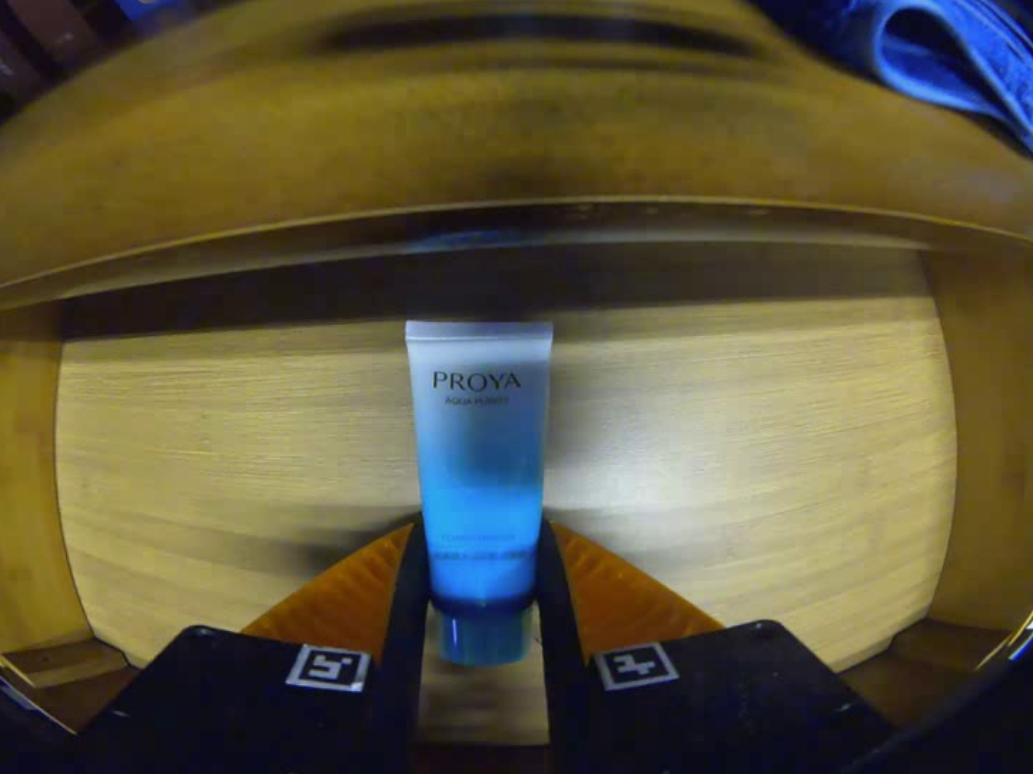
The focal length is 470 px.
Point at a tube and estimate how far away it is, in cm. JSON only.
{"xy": [478, 458], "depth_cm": 10.9}
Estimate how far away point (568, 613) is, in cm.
8.7
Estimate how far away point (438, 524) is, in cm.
11.4
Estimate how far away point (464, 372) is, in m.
0.10
